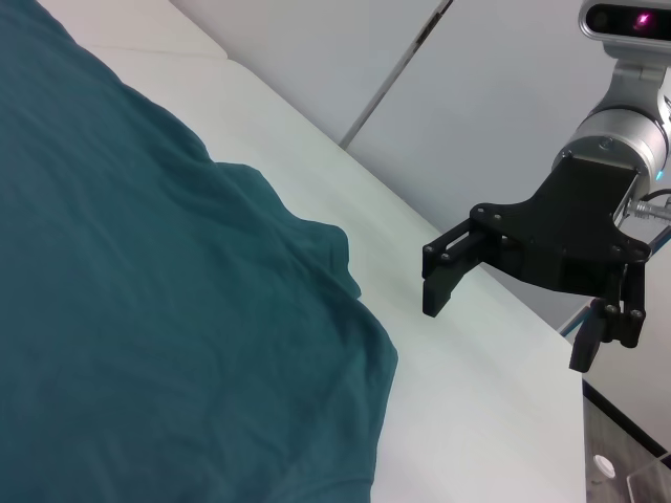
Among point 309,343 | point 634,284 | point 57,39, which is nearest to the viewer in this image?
point 634,284

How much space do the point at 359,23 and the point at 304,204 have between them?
0.301 m

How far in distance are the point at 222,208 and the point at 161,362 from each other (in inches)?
6.84

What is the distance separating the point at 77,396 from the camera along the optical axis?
0.939 ft

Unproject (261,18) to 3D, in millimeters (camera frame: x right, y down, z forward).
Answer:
(-86, -307, 830)

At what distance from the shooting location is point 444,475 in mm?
409

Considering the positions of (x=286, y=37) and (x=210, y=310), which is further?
(x=286, y=37)

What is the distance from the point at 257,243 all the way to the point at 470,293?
1.027ft

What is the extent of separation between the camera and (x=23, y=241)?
13.48 inches

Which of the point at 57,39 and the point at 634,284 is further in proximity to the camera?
the point at 57,39

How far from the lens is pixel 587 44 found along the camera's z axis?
2.303 feet

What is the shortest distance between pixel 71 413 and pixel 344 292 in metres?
0.239

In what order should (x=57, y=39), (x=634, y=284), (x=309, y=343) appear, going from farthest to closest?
(x=57, y=39), (x=309, y=343), (x=634, y=284)

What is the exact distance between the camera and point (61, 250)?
0.354m

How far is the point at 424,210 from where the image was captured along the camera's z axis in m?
0.820

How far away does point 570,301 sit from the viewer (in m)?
0.797

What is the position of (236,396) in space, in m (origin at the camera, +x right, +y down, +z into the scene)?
(-0.050, 0.076, 0.346)

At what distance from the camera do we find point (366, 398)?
0.414 meters

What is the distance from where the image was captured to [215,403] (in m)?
0.332

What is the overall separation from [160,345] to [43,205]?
113 mm

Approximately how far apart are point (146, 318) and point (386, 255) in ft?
1.067

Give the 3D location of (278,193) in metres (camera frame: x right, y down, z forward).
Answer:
(-0.046, -0.058, 0.589)

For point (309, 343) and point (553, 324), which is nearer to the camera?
point (309, 343)
